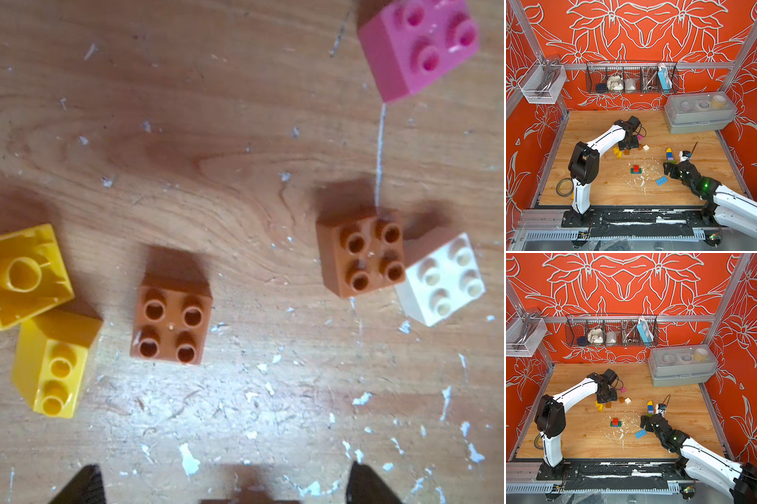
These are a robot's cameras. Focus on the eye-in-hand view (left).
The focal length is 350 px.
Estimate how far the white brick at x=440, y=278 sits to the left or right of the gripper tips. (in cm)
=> right: 9.9 cm
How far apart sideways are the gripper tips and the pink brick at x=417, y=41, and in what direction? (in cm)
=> right: 7.6 cm
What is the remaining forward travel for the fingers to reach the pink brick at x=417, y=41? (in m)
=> 0.098 m
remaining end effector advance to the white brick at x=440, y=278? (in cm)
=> 7.8 cm
